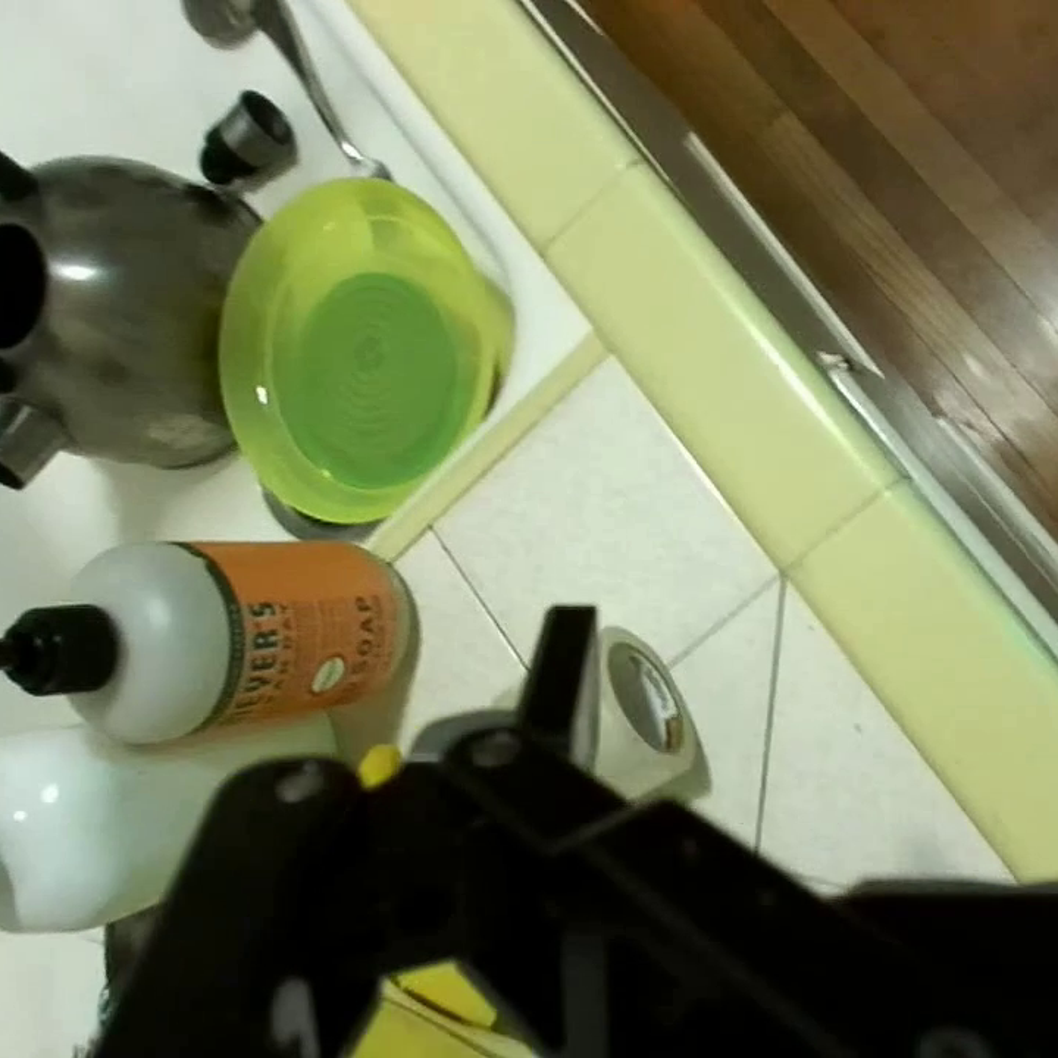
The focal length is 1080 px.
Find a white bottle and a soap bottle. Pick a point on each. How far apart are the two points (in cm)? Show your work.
White bottle: pixel (56, 847), depth ≈ 34.6 cm
Soap bottle: pixel (219, 637), depth ≈ 35.2 cm
Gap across the image ≈ 8.3 cm
Depth gap = 35.2 - 34.6 = 0.6 cm
Total distance = √(gap across the image² + depth gap²) = √(8.3² + 0.6²) = 8.3 cm
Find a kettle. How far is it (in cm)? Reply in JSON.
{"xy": [102, 244], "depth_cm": 59.6}
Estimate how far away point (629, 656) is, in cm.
39.3
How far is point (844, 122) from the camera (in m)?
1.332
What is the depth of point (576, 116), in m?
0.412
